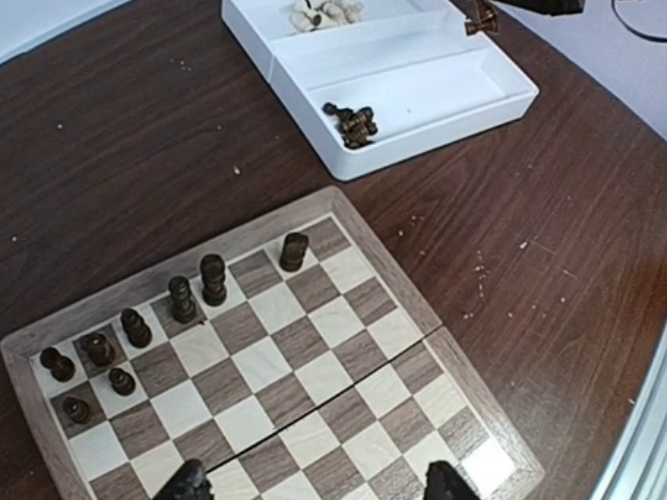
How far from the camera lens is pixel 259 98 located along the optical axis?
18.31 inches

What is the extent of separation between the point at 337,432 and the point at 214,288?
0.123 metres

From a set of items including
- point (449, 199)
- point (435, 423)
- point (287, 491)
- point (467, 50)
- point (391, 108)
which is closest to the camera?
point (287, 491)

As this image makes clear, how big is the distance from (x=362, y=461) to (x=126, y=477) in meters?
0.150

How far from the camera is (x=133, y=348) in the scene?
1.001 ft

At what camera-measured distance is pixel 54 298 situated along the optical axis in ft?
1.086

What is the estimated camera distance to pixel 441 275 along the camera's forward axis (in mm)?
411

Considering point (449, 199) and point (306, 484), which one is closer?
point (306, 484)

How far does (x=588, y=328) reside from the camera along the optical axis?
0.417 metres

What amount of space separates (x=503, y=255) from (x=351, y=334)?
17.9 centimetres

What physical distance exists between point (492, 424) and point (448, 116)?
1.049 feet

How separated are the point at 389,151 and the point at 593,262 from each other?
0.784 feet

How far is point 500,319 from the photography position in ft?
1.320

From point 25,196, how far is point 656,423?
0.607m

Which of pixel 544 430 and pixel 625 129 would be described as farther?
pixel 625 129

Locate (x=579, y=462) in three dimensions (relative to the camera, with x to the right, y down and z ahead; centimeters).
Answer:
(20.6, 17.8, 35.2)

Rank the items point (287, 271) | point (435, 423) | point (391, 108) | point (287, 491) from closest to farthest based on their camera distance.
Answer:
point (287, 491), point (435, 423), point (287, 271), point (391, 108)

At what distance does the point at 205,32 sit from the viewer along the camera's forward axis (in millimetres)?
500

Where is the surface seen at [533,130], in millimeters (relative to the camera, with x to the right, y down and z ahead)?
(233, -136, 531)

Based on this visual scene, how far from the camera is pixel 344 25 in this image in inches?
20.77

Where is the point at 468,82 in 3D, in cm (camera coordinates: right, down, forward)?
(16.0, -19.5, 54.0)

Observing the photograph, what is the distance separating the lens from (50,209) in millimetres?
364

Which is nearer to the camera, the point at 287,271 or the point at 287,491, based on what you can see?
the point at 287,491
